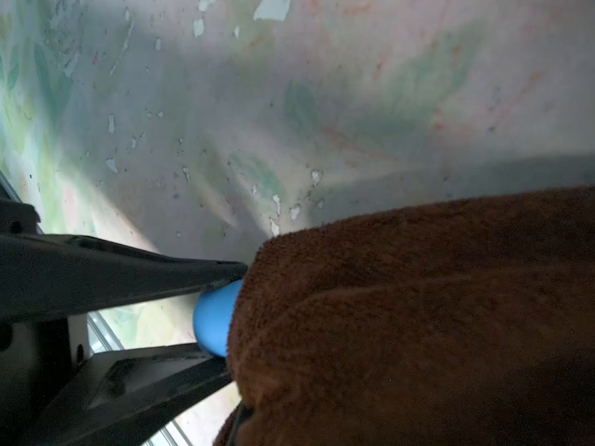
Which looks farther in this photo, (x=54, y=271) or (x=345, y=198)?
(x=345, y=198)

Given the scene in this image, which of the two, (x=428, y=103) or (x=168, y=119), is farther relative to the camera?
(x=168, y=119)

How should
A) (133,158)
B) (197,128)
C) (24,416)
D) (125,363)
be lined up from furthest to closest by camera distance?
(133,158) → (197,128) → (125,363) → (24,416)

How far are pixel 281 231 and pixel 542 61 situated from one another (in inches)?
3.52

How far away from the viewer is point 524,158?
0.264 feet

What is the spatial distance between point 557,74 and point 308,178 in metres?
0.070

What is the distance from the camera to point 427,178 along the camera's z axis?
9.1 cm

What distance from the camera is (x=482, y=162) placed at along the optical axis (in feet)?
0.277

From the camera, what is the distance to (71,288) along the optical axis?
70mm

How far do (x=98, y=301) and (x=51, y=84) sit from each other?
0.778 ft

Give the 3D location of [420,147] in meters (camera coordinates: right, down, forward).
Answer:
(0.038, -0.022, 0.091)

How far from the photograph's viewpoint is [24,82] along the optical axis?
0.771 feet

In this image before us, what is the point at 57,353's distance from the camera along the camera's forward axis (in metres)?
0.084

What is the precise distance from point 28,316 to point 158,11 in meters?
0.146

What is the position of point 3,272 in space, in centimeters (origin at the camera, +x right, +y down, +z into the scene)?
(-7.2, 1.1, 5.8)

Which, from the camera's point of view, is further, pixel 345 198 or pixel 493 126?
pixel 345 198

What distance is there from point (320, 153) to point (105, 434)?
0.109 m

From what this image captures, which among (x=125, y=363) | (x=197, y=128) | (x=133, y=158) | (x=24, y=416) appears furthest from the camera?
(x=133, y=158)

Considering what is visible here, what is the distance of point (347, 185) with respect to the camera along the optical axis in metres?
0.102

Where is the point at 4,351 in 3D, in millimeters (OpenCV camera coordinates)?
(-76, 31, 61)

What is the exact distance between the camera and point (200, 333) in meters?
0.099

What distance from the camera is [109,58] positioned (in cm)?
16.3

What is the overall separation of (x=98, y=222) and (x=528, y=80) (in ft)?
0.805
